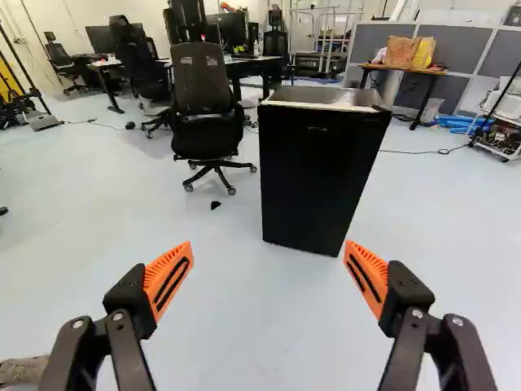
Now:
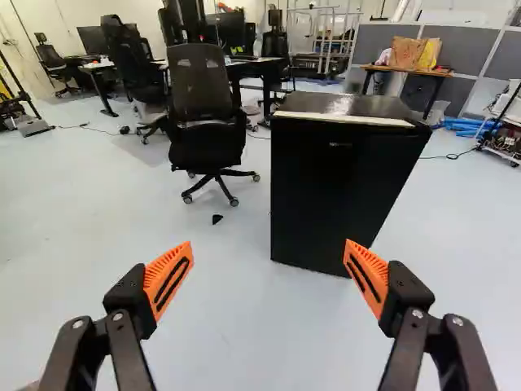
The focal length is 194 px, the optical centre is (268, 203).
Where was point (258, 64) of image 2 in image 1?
[258, 63]
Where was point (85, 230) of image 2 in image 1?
[94, 214]
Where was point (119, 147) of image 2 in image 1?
[124, 141]
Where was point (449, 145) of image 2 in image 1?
[441, 141]
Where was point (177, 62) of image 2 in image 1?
[179, 60]
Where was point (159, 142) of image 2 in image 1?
[162, 137]
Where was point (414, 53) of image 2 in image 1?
[408, 52]
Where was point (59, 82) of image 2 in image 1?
[67, 80]
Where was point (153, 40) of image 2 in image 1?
[158, 39]
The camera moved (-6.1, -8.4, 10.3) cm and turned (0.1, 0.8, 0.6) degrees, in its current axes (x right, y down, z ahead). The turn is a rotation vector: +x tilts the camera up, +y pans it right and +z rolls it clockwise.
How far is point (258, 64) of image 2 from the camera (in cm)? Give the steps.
Match in image 1: (258, 63)
Lens distortion: small
Without the rotation = (258, 63) rotated by (-0.1, -0.8, -0.6) degrees = (254, 64)
Shift in x = 254 - 258 = -4 px, too small to triangulate
Estimated depth: about 198.9 cm
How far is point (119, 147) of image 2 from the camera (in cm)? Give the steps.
Match in image 1: (124, 141)
Lens distortion: small
Without the rotation = (124, 141) rotated by (-0.1, -0.8, -0.6) degrees = (119, 142)
Shift in y = 142 - 147 = -5 px, too small to triangulate
Estimated depth: about 233.0 cm
